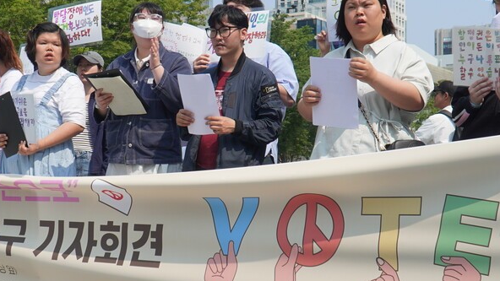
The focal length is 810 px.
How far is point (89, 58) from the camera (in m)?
5.675
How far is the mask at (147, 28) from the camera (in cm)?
420.0
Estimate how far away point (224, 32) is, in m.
3.935
